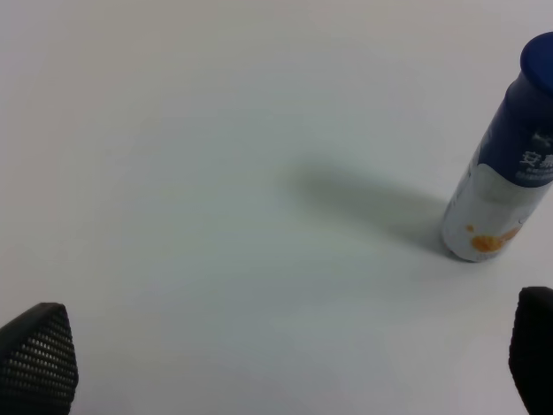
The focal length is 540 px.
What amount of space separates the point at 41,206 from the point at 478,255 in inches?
13.06

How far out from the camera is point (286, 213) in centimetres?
42.2

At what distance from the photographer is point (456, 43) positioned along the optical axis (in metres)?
0.52

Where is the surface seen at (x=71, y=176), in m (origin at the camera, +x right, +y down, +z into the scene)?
(-0.166, -0.025, 0.441)

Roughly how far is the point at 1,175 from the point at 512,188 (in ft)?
1.25

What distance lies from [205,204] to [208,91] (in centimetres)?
12.2

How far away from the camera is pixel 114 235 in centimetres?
41.2

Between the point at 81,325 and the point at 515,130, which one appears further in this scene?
the point at 81,325

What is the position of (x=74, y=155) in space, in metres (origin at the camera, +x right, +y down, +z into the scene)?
(-0.168, -0.043, 0.453)

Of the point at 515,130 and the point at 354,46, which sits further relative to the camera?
the point at 354,46

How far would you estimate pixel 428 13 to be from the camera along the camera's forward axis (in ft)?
1.79

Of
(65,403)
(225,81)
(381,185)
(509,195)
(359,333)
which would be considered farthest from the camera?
(225,81)

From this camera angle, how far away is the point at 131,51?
51.9 cm

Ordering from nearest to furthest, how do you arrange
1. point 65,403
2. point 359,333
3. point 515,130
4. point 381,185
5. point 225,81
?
point 65,403, point 515,130, point 359,333, point 381,185, point 225,81

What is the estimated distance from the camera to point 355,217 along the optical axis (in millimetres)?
420

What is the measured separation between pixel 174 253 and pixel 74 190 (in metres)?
0.10

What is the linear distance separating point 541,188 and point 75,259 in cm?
31.8

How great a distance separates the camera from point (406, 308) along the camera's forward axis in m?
0.38

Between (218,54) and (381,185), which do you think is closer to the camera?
(381,185)

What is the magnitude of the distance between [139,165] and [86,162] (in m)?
0.04

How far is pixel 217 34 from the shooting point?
0.53 metres

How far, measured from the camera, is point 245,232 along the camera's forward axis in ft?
1.35

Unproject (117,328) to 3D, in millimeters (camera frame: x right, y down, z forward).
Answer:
(-109, 83, 373)
